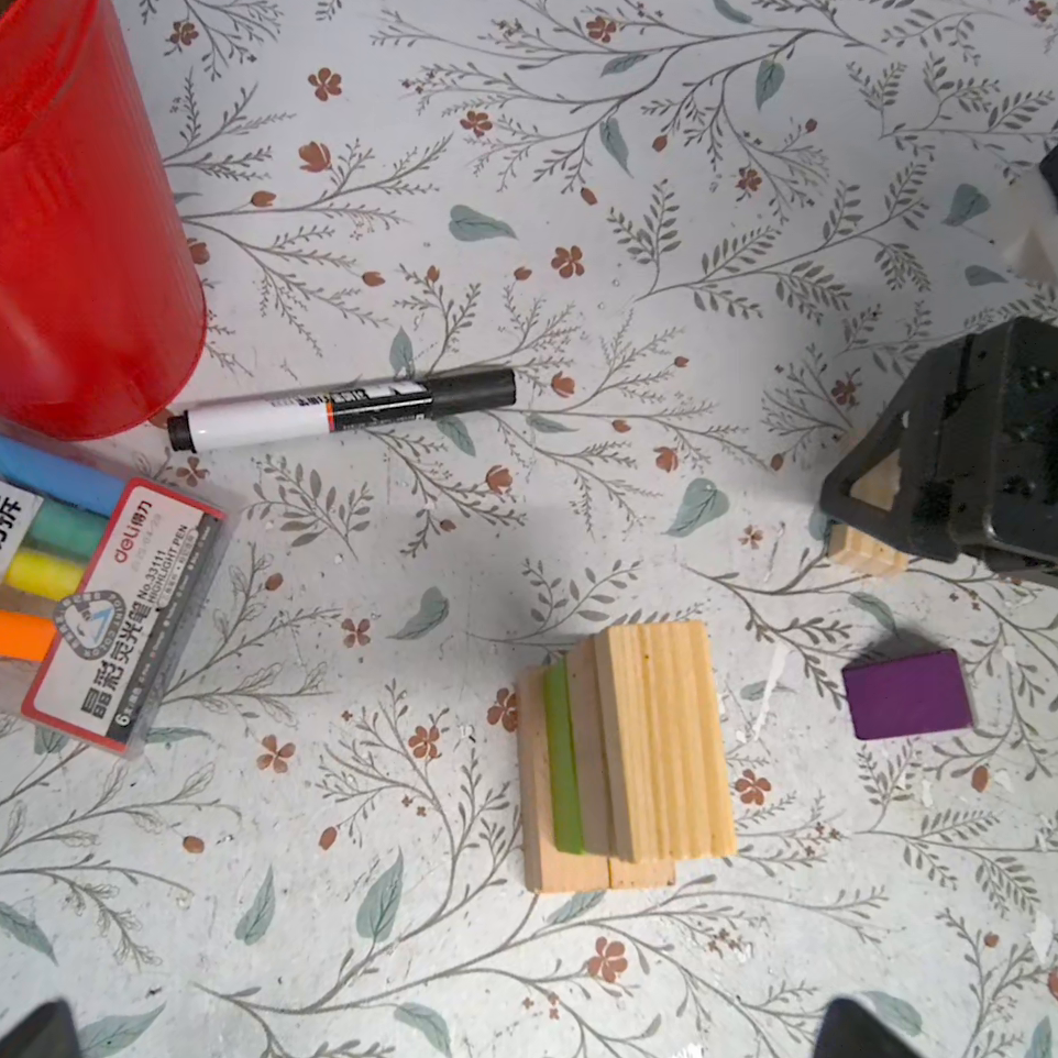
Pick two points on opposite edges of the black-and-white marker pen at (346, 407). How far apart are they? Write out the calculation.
Physical size ≈ 14.5 cm
Endpoints: (168, 433), (515, 383)
Size in the image = √((515 − 168)² + (433 − 383)²) = 351 px
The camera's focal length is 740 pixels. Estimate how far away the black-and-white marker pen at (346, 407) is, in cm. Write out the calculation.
Distance = focal length × physical size ÷ size in the image = 740 × 14.5 ÷ 351 = 30.6 cm
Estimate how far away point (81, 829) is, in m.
0.276
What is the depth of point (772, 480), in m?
0.338
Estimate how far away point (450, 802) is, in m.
0.292
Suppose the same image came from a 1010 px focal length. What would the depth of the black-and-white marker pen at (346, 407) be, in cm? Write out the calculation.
Distance = focal length × physical size ÷ size in the image = 1010 × 14.5 ÷ 351 = 41.7 cm
